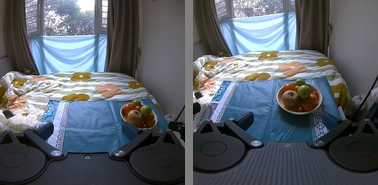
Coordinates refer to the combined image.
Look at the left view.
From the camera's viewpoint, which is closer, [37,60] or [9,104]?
[9,104]

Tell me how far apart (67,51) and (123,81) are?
3.323 ft

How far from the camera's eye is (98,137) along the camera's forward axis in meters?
0.399

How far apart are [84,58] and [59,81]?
2.255ft

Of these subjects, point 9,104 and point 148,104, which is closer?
point 148,104

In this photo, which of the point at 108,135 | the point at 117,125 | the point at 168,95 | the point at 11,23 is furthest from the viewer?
the point at 11,23

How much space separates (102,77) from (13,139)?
4.498 feet

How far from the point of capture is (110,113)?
0.530 meters

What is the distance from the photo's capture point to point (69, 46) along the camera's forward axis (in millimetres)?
1605

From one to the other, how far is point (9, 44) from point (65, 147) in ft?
6.117

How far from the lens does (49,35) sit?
1.464m

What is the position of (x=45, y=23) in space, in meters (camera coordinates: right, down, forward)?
(-0.756, -1.153, 1.350)

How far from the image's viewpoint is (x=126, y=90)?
3.774ft

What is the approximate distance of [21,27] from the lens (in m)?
1.143

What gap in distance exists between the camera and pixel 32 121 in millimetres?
676

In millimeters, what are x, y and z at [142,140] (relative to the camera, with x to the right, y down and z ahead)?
(41, 39, 74)

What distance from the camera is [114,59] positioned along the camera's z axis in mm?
1624

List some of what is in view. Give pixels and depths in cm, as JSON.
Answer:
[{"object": "phone", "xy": [8, 114], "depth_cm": 70.9}, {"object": "bowl", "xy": [122, 115], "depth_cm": 48.1}, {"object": "cloth", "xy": [89, 116], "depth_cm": 50.7}]
